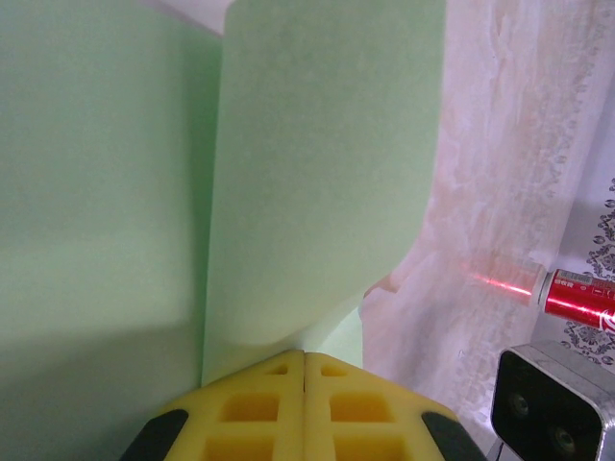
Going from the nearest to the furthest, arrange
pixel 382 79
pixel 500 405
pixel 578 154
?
pixel 382 79 → pixel 500 405 → pixel 578 154

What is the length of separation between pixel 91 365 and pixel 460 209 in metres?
0.153

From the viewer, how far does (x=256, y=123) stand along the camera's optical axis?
61 millimetres

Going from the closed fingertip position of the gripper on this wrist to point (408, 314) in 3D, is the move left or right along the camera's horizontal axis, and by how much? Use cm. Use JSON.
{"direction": "right", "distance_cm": 4.2}

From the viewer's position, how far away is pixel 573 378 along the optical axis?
5.04 inches

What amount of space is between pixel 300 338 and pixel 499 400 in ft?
0.367

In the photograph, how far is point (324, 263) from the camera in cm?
8.0

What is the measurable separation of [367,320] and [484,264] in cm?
13.6

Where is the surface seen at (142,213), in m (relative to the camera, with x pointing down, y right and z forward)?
(-0.003, -0.023, 0.056)

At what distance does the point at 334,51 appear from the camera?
64 mm

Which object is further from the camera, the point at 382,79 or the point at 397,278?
the point at 397,278

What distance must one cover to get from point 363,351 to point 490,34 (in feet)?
0.417

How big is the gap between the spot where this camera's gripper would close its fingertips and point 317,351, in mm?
7

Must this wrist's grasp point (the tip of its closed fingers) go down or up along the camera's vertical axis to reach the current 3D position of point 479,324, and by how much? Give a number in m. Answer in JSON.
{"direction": "down", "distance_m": 0.028}

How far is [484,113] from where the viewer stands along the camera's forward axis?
0.159m

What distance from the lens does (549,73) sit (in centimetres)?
23.1

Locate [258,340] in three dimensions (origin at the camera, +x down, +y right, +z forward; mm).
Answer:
(22, -9, 78)

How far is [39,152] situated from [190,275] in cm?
2.9

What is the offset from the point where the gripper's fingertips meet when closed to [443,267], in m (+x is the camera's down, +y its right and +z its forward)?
(-0.019, 0.062, 0.073)

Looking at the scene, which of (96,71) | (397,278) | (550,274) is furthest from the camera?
(550,274)

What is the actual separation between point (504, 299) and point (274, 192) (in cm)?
30.8

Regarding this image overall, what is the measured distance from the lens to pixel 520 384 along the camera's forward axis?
0.463ft

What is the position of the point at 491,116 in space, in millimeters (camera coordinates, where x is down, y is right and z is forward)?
(-52, 85, 167)

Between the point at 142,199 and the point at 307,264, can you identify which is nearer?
the point at 142,199

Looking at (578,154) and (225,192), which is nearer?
(225,192)

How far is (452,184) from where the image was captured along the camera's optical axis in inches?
5.89

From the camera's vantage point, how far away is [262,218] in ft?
0.221
